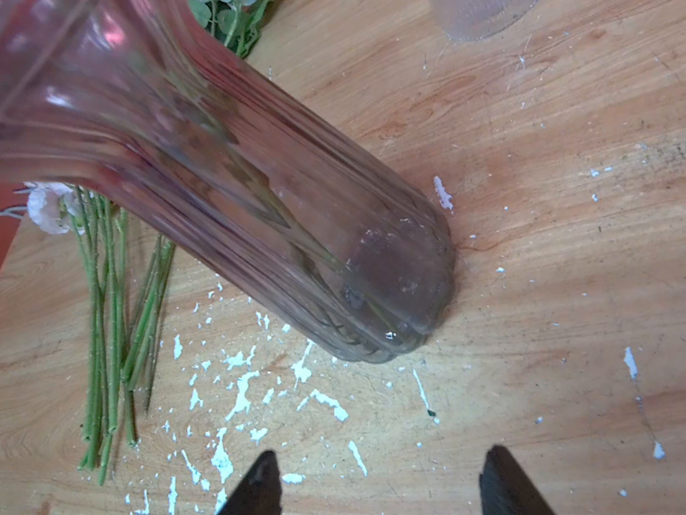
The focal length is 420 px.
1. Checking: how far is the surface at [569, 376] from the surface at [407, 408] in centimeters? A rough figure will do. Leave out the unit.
9
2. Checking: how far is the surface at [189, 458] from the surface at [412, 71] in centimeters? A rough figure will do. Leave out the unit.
32
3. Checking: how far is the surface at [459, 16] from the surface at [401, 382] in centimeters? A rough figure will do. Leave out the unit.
25
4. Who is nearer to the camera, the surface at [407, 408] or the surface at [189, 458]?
surface at [407, 408]
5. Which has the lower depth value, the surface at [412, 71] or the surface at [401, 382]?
surface at [401, 382]
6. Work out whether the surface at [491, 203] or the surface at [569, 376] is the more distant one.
surface at [491, 203]
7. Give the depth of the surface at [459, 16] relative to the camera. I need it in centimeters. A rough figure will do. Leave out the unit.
29
